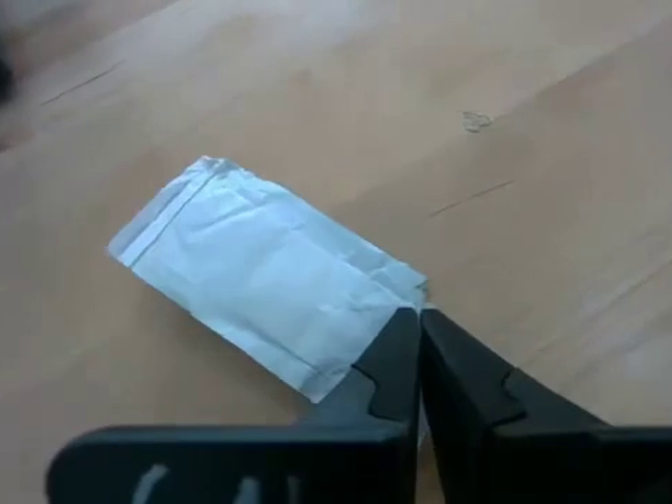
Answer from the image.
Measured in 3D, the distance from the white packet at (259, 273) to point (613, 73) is 110 mm.
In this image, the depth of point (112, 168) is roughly 132 mm.
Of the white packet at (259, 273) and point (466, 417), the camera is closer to point (466, 417).
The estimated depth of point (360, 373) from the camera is 72 mm.
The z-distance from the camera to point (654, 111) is 115 mm.
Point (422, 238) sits 115 mm from the camera.
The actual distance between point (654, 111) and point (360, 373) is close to 109 mm.
